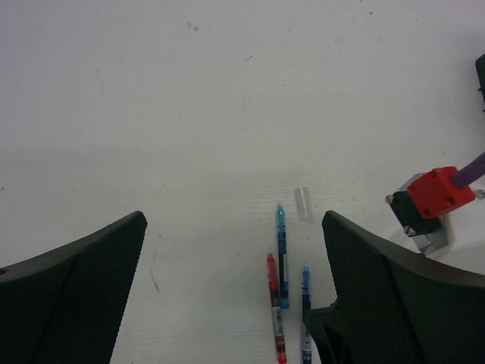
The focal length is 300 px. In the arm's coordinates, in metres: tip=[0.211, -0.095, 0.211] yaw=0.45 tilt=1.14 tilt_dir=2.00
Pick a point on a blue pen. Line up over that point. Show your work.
Blue pen: at (282, 227)
Where the gripper would land: (229, 256)
Offset right in the picture ≈ 0.061 m
Offset up in the picture ≈ 0.033 m
Picture right, in the arm's axes = (cos(yaw), sin(yaw)) = (cos(0.45), sin(0.45)) = (0.900, 0.435)
Picture up, in the arm's axes = (-sin(yaw), cos(yaw)) = (-0.435, 0.900)
Move = offset right * picture right + offset up * picture up = 0.061 * (0.900, 0.435) + 0.033 * (-0.435, 0.900) = (0.041, 0.056) m
New position = tip + move = (0.211, -0.095) + (0.041, 0.056) = (0.252, -0.039) m
Distance to move = sqrt(0.041^2 + 0.056^2) = 0.069 m
Lined up already (within 0.02 m)? 0.069 >= 0.02, so no
